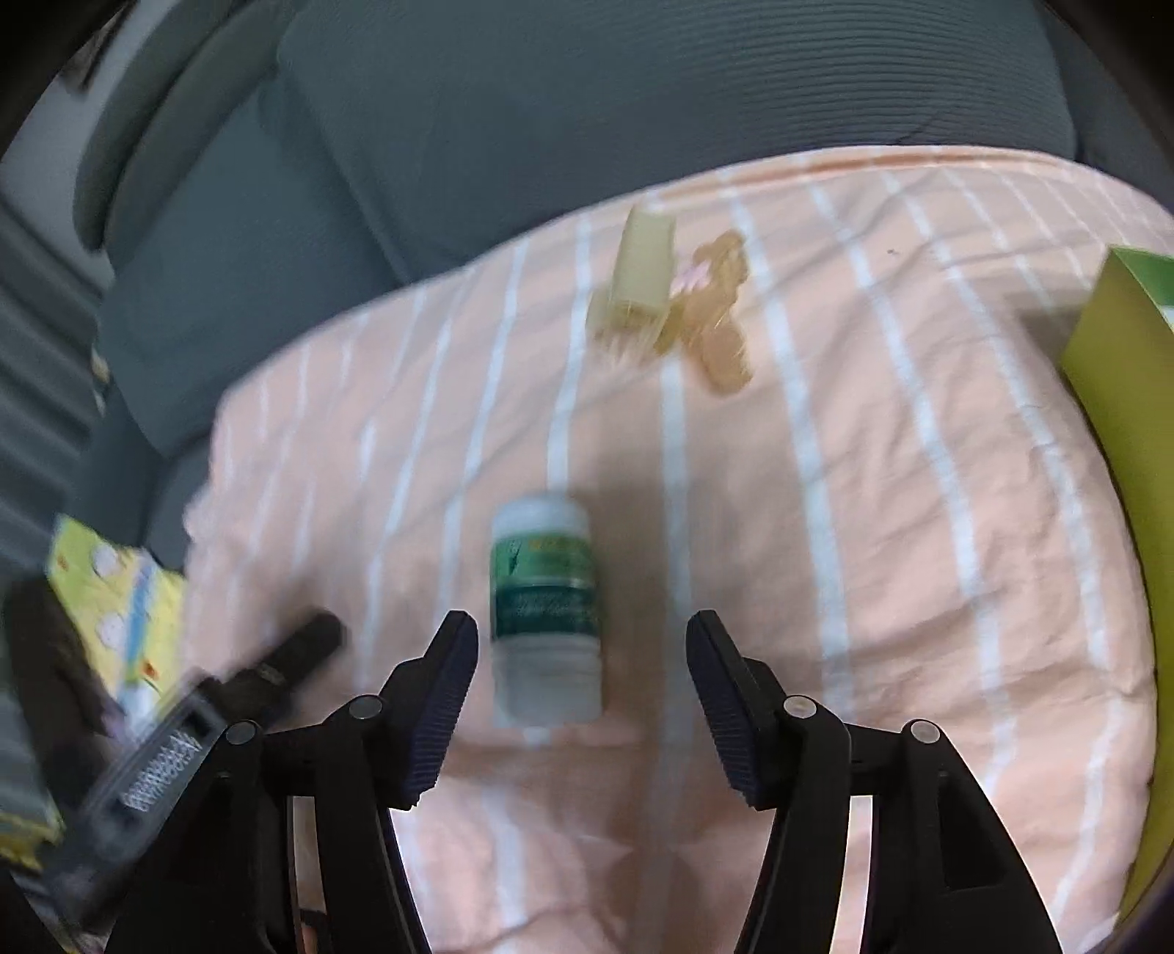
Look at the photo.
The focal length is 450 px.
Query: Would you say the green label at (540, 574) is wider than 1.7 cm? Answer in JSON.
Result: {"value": true}
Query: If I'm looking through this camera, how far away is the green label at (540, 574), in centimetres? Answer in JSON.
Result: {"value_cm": 15.8}
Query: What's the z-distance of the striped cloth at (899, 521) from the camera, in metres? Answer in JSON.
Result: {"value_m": 0.138}
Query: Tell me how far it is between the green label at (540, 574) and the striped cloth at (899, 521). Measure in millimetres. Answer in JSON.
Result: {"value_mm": 135}
